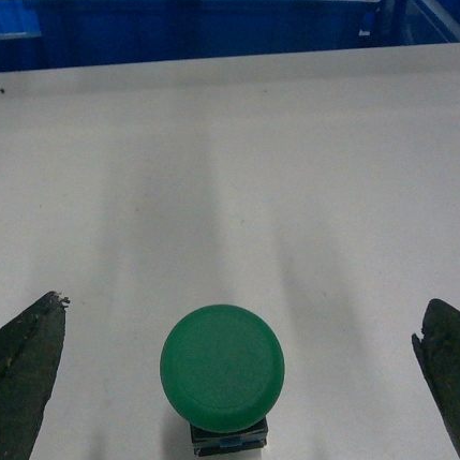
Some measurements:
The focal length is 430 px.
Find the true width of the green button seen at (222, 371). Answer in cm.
3.7 centimeters.
